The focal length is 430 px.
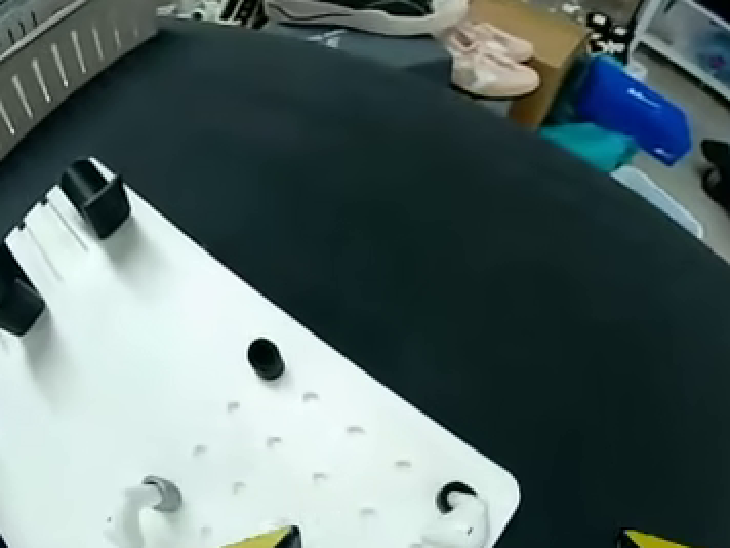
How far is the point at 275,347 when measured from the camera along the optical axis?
0.14m

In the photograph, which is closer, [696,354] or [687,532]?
[687,532]

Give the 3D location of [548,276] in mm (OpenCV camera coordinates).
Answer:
(82, -1, 184)

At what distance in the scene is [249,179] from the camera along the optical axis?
21.7 centimetres

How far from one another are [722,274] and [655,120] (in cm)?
99.7

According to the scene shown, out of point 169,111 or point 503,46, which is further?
point 503,46

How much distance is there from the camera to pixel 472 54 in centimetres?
65.5

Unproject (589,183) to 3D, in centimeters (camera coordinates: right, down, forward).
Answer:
(12.4, -5.8, 22.3)

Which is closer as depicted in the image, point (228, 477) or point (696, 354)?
point (228, 477)

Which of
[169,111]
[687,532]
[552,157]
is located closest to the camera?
[687,532]

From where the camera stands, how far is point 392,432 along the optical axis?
0.455 ft

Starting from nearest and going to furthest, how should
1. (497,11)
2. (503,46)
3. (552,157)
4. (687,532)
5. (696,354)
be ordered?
(687,532)
(696,354)
(552,157)
(503,46)
(497,11)

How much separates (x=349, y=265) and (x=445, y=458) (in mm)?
89

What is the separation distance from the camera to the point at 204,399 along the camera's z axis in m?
0.15

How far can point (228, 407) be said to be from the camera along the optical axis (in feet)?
0.47

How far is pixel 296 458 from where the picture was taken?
0.439 ft

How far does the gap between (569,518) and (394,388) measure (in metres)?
0.08

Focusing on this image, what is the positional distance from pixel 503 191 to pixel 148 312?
0.577 ft

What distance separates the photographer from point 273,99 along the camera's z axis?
0.854 feet

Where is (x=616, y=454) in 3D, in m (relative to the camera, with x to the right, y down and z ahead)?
(0.097, 0.068, 0.137)

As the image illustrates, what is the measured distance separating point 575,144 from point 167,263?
101.4cm

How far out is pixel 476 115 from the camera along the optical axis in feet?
0.83
